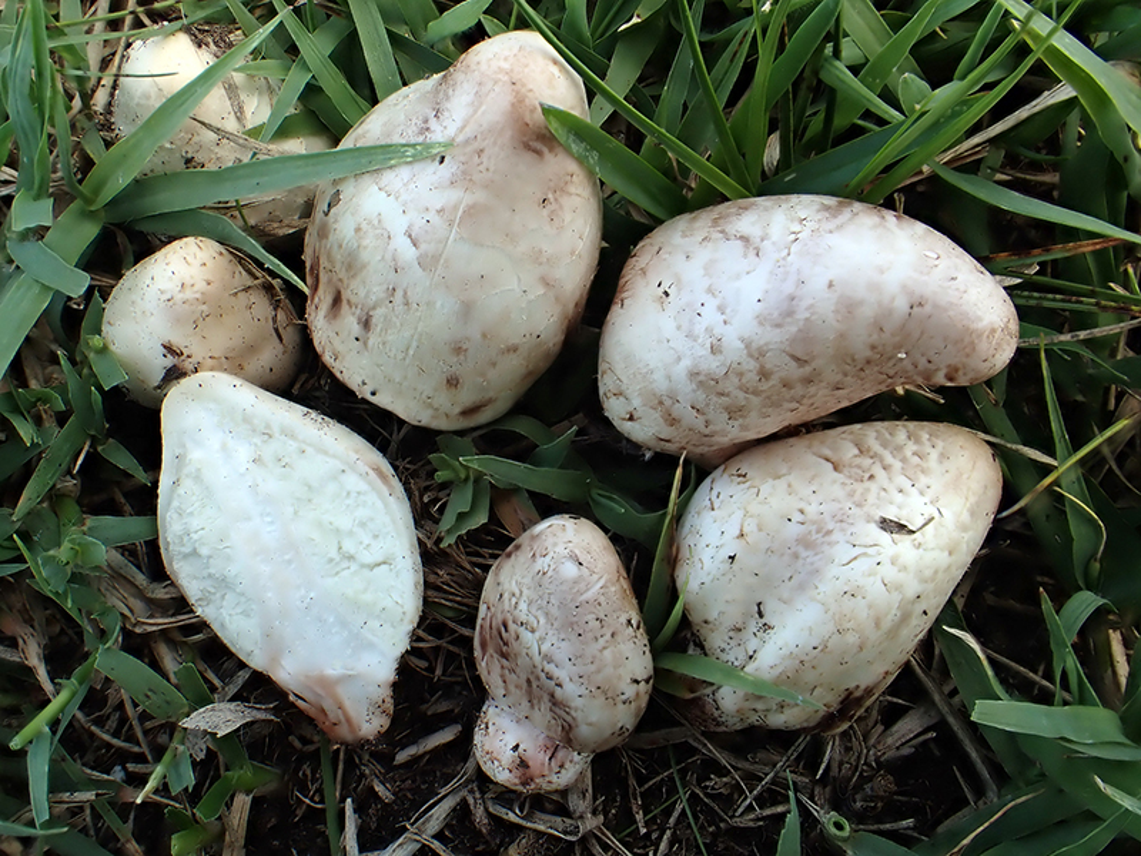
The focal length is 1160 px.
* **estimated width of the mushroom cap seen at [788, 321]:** 1 inch
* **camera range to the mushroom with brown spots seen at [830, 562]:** 6 inches
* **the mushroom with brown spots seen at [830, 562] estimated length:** 2 inches
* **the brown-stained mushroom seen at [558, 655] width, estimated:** 1 inch
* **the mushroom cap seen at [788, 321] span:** 2 inches
